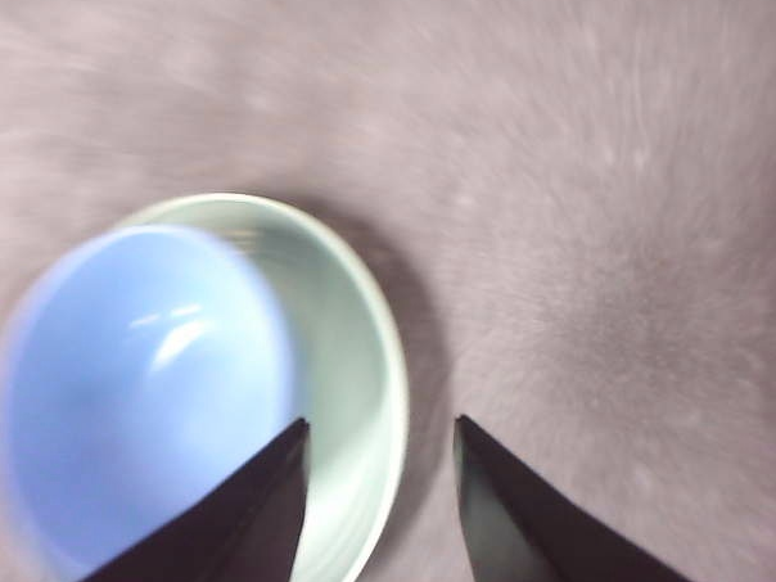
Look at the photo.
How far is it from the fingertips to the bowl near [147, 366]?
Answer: 18.8 cm.
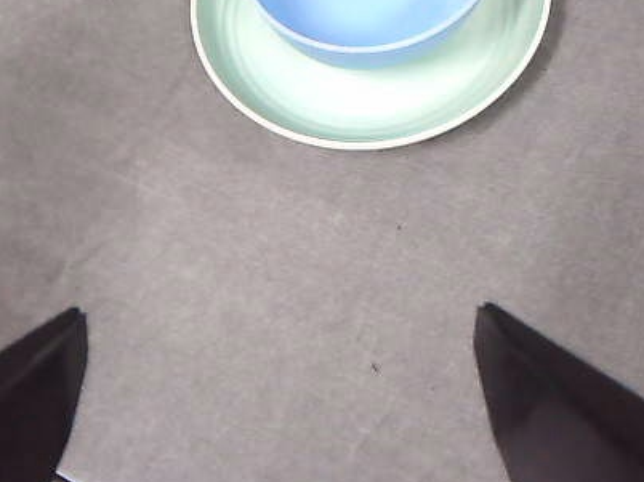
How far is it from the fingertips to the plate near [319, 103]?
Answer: 28.9 cm.
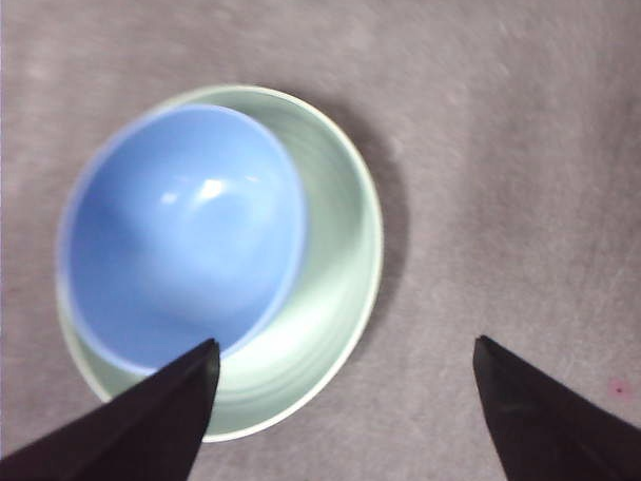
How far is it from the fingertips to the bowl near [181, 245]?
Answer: 20.6 cm.
